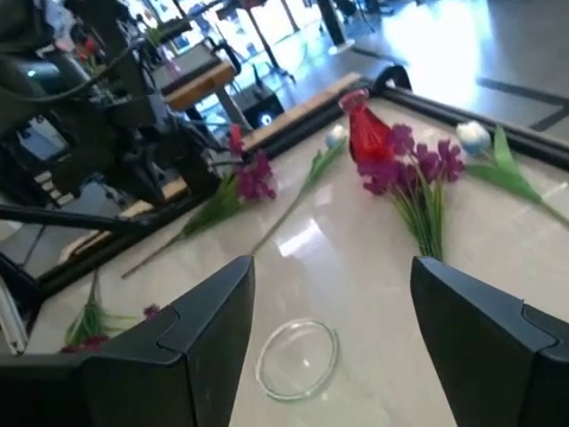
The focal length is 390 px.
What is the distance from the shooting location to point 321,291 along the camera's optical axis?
0.418 m

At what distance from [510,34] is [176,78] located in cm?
230.1

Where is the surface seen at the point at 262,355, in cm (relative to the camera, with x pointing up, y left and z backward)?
(-14.3, 2.2, -39.2)

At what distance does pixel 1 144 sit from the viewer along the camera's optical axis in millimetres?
1633

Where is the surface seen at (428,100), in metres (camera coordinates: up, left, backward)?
(0.179, -0.227, -0.592)

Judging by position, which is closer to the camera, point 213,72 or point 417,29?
point 213,72

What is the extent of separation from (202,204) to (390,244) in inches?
15.87

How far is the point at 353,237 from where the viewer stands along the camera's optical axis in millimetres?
458

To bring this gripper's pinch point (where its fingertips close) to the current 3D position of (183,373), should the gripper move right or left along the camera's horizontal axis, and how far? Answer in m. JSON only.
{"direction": "left", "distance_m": 0.031}

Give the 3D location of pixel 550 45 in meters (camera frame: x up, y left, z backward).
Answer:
(1.025, -1.626, -2.233)

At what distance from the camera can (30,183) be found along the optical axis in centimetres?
173.1

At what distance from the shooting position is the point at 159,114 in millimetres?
476

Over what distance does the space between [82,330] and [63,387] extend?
574 mm

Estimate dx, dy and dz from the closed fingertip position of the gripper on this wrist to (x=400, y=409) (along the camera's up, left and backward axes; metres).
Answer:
(-0.132, -0.072, -0.181)

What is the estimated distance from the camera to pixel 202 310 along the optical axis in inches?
2.89

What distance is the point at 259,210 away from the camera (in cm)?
60.3

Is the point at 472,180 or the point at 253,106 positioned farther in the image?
the point at 253,106

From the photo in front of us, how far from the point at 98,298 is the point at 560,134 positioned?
1.894 m

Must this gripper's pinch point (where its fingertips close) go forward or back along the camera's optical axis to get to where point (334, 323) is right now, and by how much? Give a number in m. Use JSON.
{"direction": "forward", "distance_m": 0.270}

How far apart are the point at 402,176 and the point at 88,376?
0.428 meters

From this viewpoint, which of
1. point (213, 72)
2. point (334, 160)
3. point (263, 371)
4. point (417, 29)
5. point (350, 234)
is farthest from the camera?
point (417, 29)

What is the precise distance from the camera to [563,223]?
1.113 ft

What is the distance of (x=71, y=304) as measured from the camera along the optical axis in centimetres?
65.3

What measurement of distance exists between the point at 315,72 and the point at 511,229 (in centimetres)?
361.3

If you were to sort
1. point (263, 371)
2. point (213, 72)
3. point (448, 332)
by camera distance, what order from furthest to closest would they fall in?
point (213, 72), point (263, 371), point (448, 332)

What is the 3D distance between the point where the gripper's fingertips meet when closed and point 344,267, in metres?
0.326

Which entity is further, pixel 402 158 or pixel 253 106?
pixel 253 106
